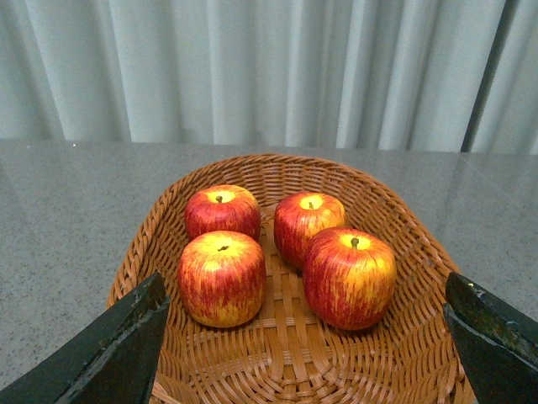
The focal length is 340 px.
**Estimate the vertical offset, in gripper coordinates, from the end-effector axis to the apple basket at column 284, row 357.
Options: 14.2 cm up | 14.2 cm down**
14.2 cm down

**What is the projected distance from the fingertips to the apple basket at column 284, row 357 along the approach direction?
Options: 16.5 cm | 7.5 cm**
7.5 cm

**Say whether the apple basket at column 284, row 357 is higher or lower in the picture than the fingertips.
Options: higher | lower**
lower

